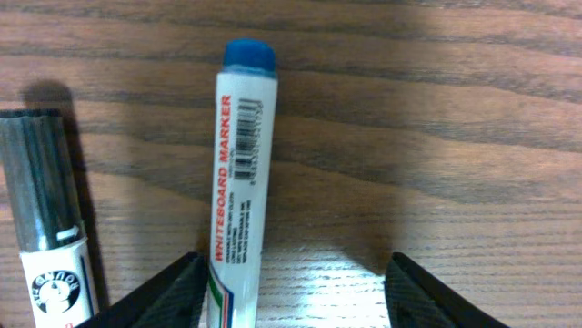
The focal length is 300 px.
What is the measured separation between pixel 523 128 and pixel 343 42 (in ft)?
0.207

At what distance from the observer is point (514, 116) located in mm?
91

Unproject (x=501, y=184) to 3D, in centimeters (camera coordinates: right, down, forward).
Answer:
(6.8, 0.6, 9.5)

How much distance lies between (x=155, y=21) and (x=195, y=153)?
0.128 ft

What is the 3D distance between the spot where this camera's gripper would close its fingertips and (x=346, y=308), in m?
0.026

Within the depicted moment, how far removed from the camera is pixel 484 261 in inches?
3.95

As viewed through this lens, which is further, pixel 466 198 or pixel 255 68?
pixel 466 198

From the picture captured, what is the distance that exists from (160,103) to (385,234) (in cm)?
8.2

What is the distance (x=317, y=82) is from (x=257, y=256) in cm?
5.3

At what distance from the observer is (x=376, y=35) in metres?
0.085

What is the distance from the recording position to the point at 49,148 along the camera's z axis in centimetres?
7.9

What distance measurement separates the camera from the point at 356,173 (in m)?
0.093

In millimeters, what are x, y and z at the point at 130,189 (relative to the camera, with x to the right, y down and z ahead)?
(-51, 8, 92)

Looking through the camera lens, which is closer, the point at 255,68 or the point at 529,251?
the point at 255,68

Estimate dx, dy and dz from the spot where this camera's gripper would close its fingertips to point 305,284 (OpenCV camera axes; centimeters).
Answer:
(0.5, 0.7, 0.5)

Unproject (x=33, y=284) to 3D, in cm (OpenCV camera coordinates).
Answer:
(-7.2, 3.3, 8.1)

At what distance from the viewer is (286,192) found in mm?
94

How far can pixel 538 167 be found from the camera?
94 mm

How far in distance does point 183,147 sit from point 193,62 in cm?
2.5

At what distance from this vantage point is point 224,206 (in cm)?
7.8

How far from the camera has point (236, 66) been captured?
0.072 metres

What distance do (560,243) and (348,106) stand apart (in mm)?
88

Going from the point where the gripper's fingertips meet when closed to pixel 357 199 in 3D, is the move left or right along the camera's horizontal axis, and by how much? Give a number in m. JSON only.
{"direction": "right", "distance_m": 0.022}

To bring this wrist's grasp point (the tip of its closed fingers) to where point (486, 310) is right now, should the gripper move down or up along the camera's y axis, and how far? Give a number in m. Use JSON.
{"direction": "down", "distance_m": 0.018}
